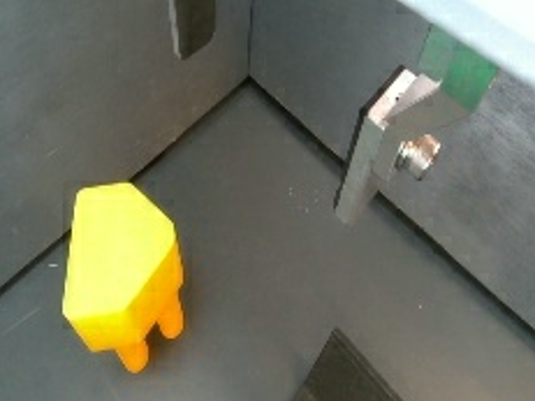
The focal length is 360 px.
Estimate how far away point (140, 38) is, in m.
0.341
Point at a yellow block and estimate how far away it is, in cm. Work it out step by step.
Pixel: (126, 265)
Opposite edges: (68, 278), (181, 278)
Apparent size = 181 − 68 = 113 px
Actual size ≈ 6.5 cm
Distance from the camera = focal length × actual size ÷ apparent size = 360 × 6.5 ÷ 113 = 20.7 cm
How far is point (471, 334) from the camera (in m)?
0.284
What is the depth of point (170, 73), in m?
0.360
